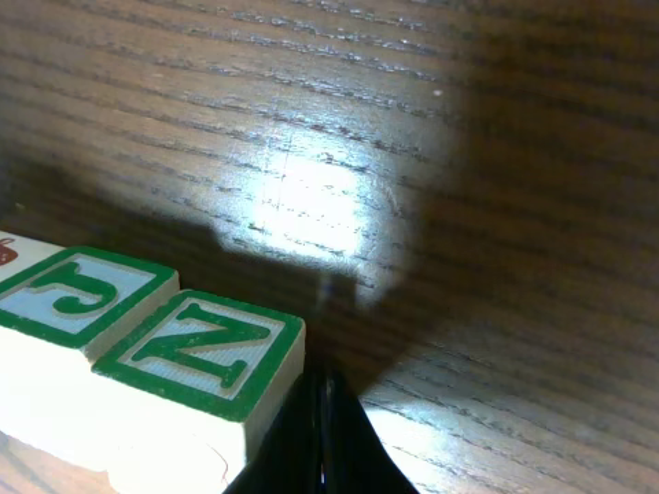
What is the distance between the camera and pixel 114,188? Answer in metres. Reply in plain English.
The z-distance from the camera to pixel 114,188 is 0.090 m.

Along the viewing direction, how far away is pixel 389,312? Answer in metres. Reply in plain English.
From the lens, pixel 389,312 is about 0.083 m away.

Tell me which of pixel 320,364 and pixel 613,239 is more distant from the lens. Reply in plain English.
For pixel 320,364 versus pixel 613,239, the deeper object is pixel 320,364.

What's the distance to pixel 459,362 from the camera position? Answer in metres. Reply in plain English.
Pixel 459,362 lies at roughly 0.083 m from the camera.

From where this photo was taken, how far away is pixel 625,405? Answer in metres. Reply in plain English.
From the viewpoint of this photo, pixel 625,405 is 0.076 m away.

Depth of pixel 549,469 from the viewer? Answer in metres. Reply in plain English.
The depth of pixel 549,469 is 0.086 m.

